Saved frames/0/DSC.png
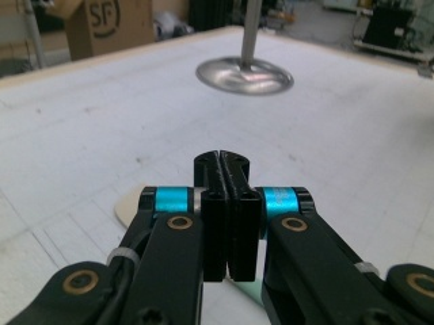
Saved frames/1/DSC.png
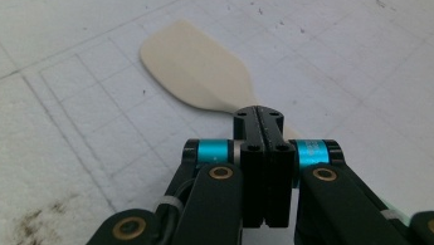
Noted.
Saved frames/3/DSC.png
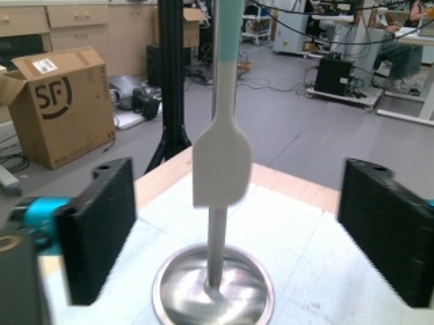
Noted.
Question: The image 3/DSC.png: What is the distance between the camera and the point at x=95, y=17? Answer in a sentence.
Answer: From where the picture was taken, the point at x=95, y=17 is about 2.600m away.

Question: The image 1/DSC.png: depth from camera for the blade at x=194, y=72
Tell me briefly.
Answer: The blade at x=194, y=72 sits 0.145m from the camera.

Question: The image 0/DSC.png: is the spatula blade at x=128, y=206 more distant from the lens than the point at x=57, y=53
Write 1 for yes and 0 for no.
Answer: 0

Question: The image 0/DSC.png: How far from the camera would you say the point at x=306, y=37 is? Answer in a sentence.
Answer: Relative to the camera, the point at x=306, y=37 sits at a depth of 3.390m.

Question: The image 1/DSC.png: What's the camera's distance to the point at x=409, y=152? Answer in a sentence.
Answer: The camera sees the point at x=409, y=152 at a depth of 0.126m.

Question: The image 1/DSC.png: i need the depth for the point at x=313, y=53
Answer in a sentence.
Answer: Relative to the camera, the point at x=313, y=53 sits at a depth of 0.158m.

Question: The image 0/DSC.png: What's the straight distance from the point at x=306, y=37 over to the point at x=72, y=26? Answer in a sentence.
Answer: distance from the point at x=306, y=37 to the point at x=72, y=26 is roughly 2.580m

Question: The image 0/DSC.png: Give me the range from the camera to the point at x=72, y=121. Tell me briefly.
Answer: The point at x=72, y=121 lies at roughly 0.310m from the camera.

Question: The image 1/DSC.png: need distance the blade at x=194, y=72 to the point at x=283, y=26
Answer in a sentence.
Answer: The actual distance between the blade at x=194, y=72 and the point at x=283, y=26 is close to 0.069m.

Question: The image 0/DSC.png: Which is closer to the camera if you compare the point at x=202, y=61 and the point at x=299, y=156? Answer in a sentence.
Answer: Of the point at x=202, y=61 and the point at x=299, y=156, the one in front from the camera's view is the point at x=299, y=156.

